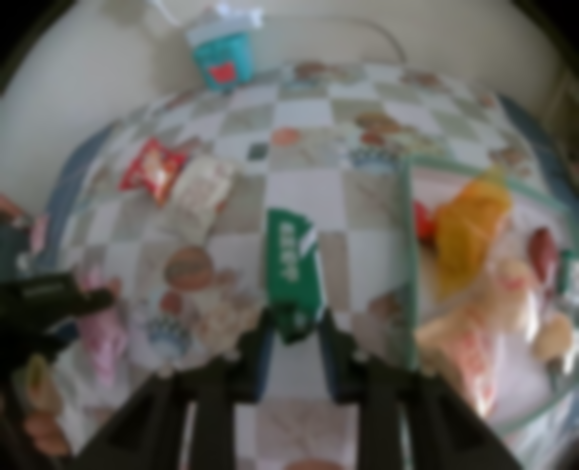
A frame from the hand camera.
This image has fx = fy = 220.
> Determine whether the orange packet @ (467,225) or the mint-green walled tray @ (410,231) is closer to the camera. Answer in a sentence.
In the depth comparison of the orange packet @ (467,225) and the mint-green walled tray @ (410,231), the closer one is the orange packet.
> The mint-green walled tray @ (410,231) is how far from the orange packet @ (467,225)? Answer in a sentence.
Taking depth into account, the orange packet @ (467,225) and the mint-green walled tray @ (410,231) are 4.1cm apart.
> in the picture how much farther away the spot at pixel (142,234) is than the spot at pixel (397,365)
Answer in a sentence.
The additional distance from the camera to the spot at pixel (142,234), beyond the spot at pixel (397,365), is 6.4cm.
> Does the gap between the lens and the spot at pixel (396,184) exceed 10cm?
Yes
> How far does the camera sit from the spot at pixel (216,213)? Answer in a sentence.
The spot at pixel (216,213) has a depth from the camera of 18.0cm.
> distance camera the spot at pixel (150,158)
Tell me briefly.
The depth at the spot at pixel (150,158) is 17.2cm.
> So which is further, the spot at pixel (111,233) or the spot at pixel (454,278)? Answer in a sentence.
Ranking the spot at pixel (111,233) and the spot at pixel (454,278) by depth, the farther comes out as the spot at pixel (111,233).
